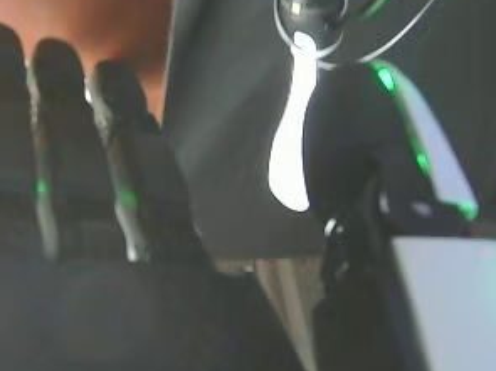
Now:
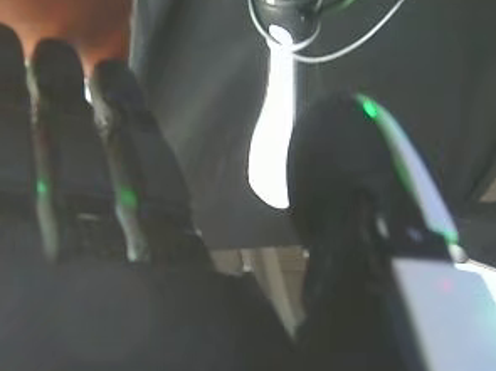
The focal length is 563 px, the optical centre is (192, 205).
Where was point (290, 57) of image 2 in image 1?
[312, 64]
